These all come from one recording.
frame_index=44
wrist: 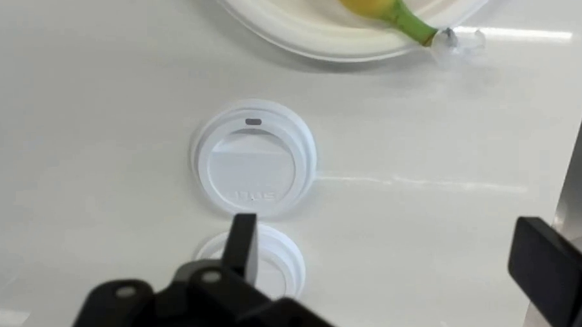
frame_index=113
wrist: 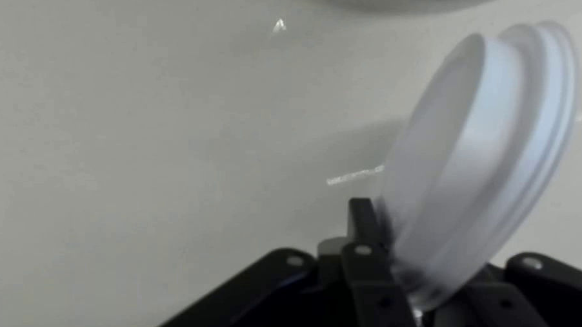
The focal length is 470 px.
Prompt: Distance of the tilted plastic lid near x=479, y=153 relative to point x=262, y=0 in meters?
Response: Close to 0.117 meters.

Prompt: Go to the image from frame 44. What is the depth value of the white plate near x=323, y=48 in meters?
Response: About 0.309 meters from the camera.

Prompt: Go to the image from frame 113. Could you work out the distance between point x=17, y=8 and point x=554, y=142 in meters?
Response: 0.198 meters or so.

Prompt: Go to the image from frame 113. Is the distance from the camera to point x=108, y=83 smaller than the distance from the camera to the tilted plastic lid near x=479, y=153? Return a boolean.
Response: False

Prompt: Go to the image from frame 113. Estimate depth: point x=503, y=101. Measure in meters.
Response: Looks like 0.111 meters.

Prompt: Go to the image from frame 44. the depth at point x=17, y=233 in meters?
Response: Approximately 0.369 meters.

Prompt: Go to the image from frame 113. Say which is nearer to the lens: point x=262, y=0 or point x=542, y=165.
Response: Point x=542, y=165 is the nearer one.

